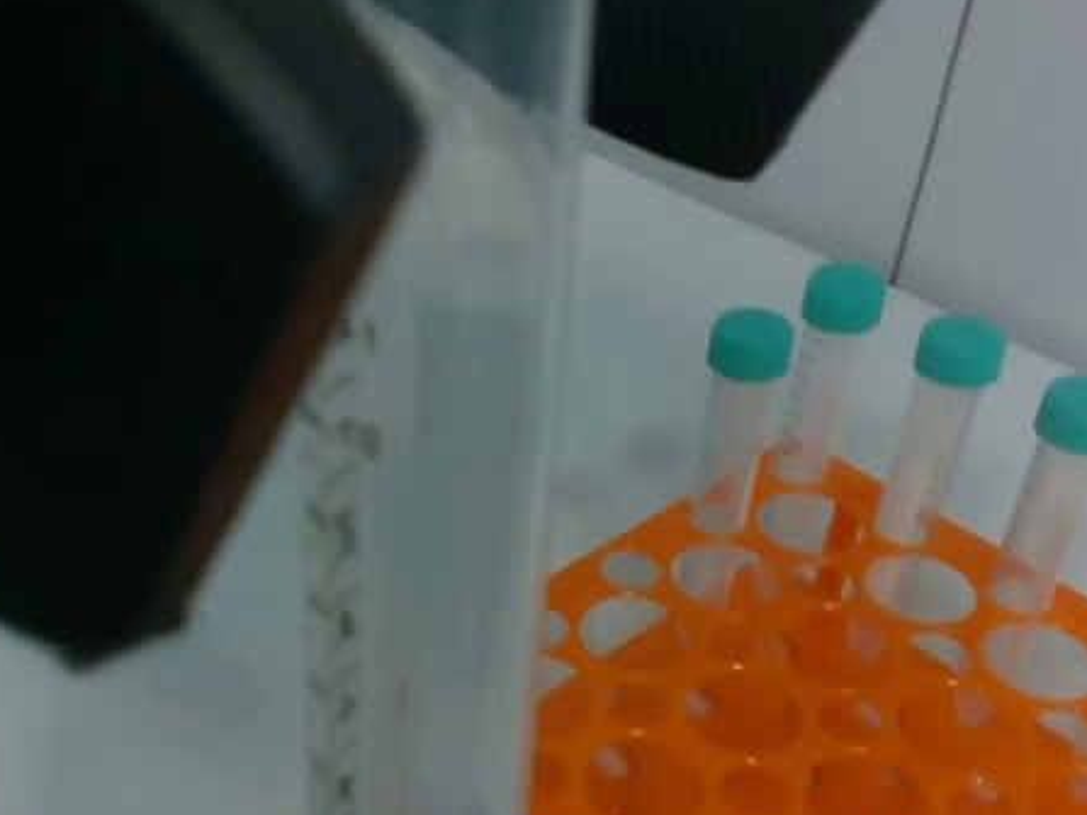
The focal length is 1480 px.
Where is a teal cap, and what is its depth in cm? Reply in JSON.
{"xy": [752, 339], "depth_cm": 38.6}
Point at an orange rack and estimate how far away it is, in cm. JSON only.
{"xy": [854, 804], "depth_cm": 36.5}
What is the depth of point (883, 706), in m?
0.385
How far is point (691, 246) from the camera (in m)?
0.664
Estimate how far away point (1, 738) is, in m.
0.437
